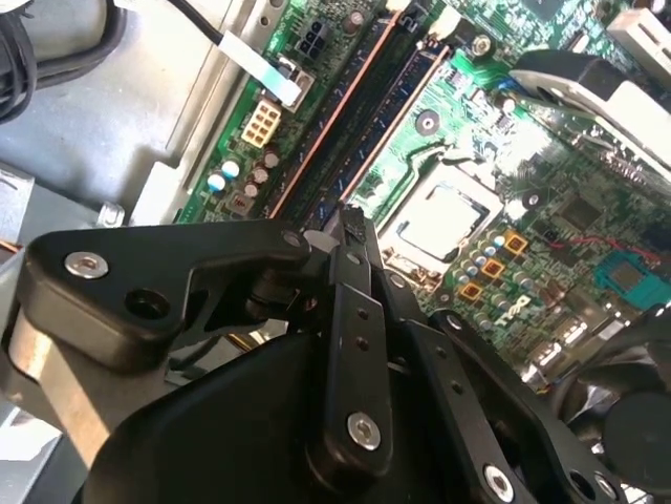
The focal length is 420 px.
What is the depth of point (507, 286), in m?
0.25
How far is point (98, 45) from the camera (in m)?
0.18
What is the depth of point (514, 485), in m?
0.07
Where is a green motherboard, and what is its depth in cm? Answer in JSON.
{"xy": [404, 107], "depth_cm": 16.2}
